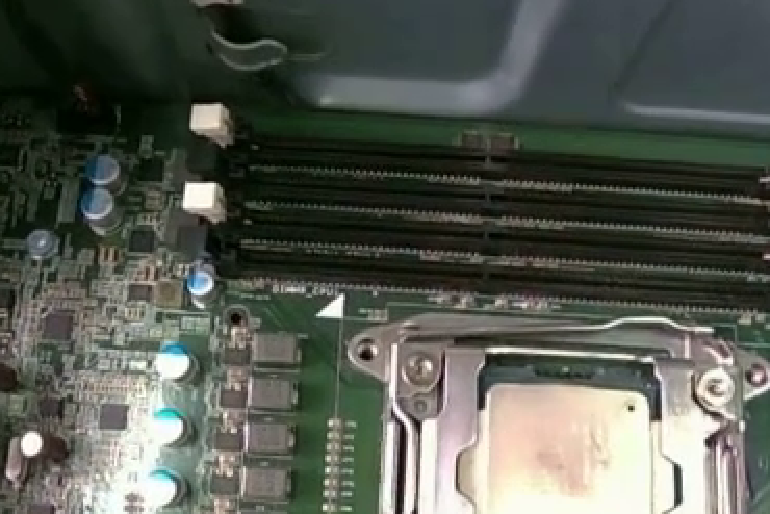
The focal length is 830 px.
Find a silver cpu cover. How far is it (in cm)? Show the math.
Position in the image: (565, 458)
Endpoints: (381, 479), (745, 486)
Size in the image = sqrt((745 - 381)^2 + (486 - 479)^2) = 364 px
Actual size: about 8.3 cm
Distance from the camera = focal length * actual size / size in the image = 830 * 8.3 / 364 = 18.9 cm
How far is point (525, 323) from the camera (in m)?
0.199
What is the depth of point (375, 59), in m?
0.200
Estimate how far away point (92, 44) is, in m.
0.191
